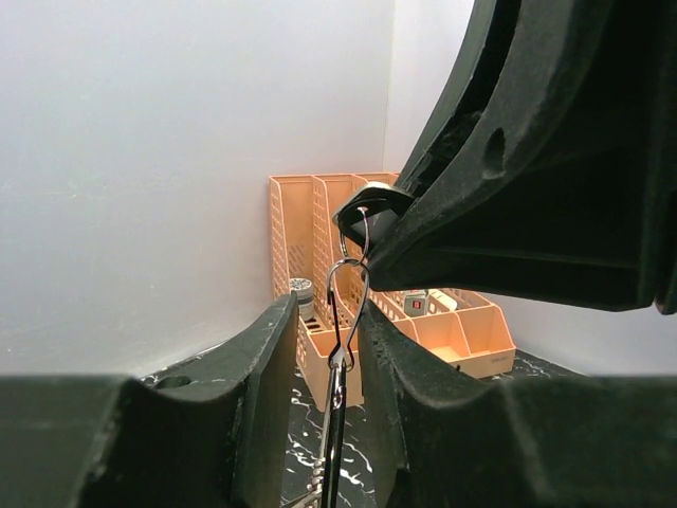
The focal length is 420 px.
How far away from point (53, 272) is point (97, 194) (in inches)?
4.69

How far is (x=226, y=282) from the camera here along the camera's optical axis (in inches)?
29.08

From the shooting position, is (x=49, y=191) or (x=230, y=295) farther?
(x=230, y=295)

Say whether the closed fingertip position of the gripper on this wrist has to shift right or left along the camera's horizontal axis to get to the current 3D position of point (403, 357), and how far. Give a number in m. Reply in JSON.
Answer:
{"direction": "right", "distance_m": 0.018}

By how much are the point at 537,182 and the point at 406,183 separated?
0.117 feet

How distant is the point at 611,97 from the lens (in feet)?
0.220

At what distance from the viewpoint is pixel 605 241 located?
0.304ft

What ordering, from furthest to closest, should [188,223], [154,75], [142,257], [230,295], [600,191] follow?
[230,295], [188,223], [142,257], [154,75], [600,191]

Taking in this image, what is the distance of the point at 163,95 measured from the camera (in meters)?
0.596

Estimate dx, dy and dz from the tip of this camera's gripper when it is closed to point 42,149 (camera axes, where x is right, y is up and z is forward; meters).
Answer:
(-0.357, 0.152, 0.361)

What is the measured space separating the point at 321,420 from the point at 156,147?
1.485ft

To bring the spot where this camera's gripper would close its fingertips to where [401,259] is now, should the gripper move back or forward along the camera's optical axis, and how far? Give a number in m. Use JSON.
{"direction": "back", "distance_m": 0.026}

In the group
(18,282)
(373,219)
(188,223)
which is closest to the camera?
(373,219)

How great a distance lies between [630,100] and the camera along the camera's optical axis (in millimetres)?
66

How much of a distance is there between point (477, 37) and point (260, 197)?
0.682 meters

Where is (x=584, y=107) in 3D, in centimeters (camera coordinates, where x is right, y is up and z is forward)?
(4.2, 2.5, 6.9)

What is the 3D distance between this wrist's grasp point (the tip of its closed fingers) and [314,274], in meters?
0.666

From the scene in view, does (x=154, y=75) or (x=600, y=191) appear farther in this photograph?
(x=154, y=75)

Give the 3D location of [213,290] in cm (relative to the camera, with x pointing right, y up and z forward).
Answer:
(-20.5, -5.8, 72.2)

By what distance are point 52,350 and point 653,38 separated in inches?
26.73

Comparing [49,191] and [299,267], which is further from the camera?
[299,267]

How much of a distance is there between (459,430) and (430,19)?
886mm

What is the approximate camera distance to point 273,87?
71.2 cm

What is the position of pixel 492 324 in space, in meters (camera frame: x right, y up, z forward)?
(0.264, -0.110, 0.676)

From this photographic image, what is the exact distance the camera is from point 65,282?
55.8cm

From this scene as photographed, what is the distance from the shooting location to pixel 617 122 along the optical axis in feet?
0.226

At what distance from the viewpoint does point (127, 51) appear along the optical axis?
21.69 inches
